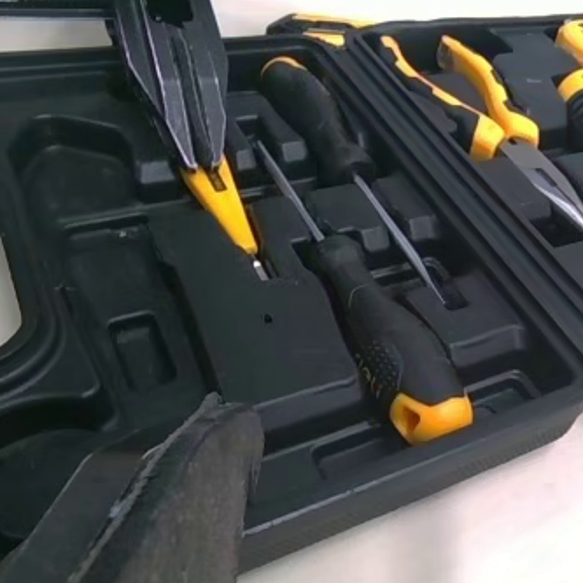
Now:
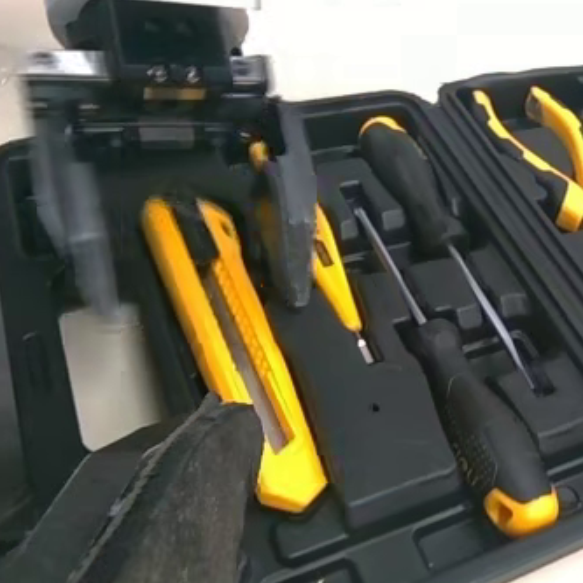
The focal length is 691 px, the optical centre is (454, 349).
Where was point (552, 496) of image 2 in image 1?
[464, 399]
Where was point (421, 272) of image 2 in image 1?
[322, 196]
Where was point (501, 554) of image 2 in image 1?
[405, 457]
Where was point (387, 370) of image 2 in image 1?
[283, 284]
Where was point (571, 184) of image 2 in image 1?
[483, 117]
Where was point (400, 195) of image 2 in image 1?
[301, 128]
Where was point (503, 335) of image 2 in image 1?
[411, 254]
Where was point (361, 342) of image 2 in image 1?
[256, 263]
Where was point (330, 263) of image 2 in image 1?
[223, 188]
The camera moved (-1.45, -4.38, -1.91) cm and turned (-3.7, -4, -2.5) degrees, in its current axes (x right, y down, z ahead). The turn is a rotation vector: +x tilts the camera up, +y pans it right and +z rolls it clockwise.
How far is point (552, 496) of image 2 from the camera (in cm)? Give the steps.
Match in image 1: (464, 399)
Lens distortion: small
Corrected for the turn = (464, 399) rotated by (3.7, 4, 2.5) degrees = (511, 356)
Disparity in y = 356 - 496 = -140 px
Pixels from centre = 356 - 349 = 7 px
Depth = (focal length · move down - pixels from centre · move ahead) / disparity = (691 · (-4.38) - 7 · (-1.91)) / (-140) = (-3026.58 - (-13.37)) / (-140) = -3013.21 / (-140) = 21.5 cm
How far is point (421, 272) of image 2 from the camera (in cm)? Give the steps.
Match in image 1: (322, 196)
Lens distortion: small
Corrected for the turn = (322, 196) rotated by (3.7, 4, 2.5) degrees = (377, 146)
Disparity in y = 146 - 272 = -126 px
Pixels from centre = 146 - 349 = -203 px
Depth = (focal length · move down - pixels from centre · move ahead) / disparity = (691 · (-4.38) - (-203) · (-1.91)) / (-126) = (-3026.58 - 387.73) / (-126) = -3414.31 / (-126) = 27.1 cm
